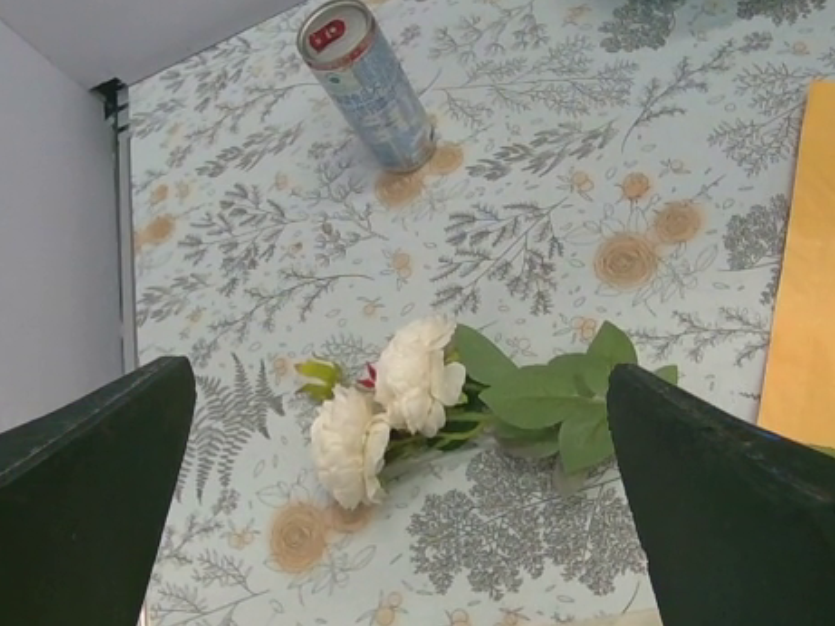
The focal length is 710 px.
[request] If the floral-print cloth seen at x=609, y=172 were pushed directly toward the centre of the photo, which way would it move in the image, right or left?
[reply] Left.
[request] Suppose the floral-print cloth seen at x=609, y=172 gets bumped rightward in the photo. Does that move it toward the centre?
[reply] No.
